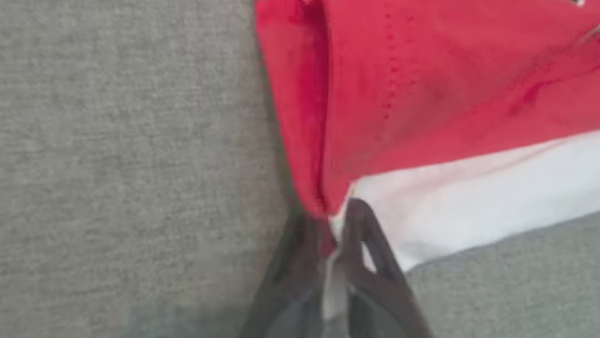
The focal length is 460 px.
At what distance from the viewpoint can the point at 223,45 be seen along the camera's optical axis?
10.1cm

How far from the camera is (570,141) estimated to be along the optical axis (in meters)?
0.11

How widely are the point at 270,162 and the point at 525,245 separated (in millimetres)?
67

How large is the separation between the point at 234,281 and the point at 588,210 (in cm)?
9.3

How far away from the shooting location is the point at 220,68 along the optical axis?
100 millimetres

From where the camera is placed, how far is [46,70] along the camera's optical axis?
0.298ft

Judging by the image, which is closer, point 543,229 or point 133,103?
point 133,103

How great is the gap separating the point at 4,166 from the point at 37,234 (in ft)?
0.04

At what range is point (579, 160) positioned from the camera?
0.370ft

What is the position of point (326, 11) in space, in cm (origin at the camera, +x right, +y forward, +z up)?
(0.5, 9.3, 3.2)

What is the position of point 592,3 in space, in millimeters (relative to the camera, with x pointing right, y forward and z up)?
(72, 105, 41)

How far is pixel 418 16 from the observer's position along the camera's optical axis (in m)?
0.09

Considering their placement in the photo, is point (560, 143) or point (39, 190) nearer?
point (39, 190)

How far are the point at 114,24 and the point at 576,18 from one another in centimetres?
10.2

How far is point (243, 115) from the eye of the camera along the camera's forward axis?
9.9 centimetres

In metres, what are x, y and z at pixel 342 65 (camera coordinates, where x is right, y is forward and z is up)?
(0.008, 0.091, 0.020)

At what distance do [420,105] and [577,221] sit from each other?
0.197 ft

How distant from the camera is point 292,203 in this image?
98mm

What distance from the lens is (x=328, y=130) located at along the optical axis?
0.308 ft
